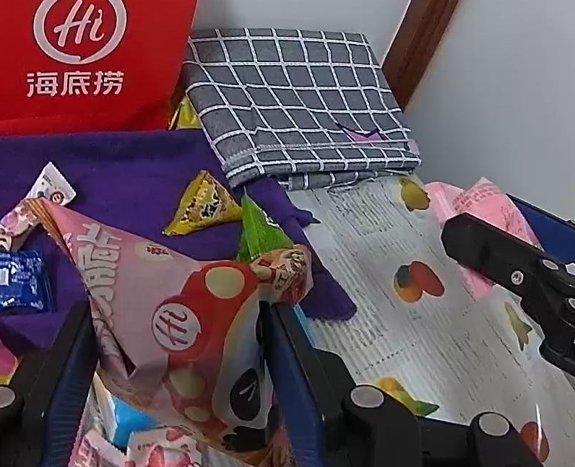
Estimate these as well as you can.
What's the depth of the spot at x=199, y=145 in this frame? Answer in a sentence.
From the lens, the spot at x=199, y=145 is about 47.0 cm away.
What's the depth of the spot at x=144, y=149 in this frame? Answer in a sentence.
From the lens, the spot at x=144, y=149 is about 44.4 cm away.
What's the depth of the spot at x=113, y=354 in this frame? Answer in a sentence.
From the lens, the spot at x=113, y=354 is about 9.8 cm away.
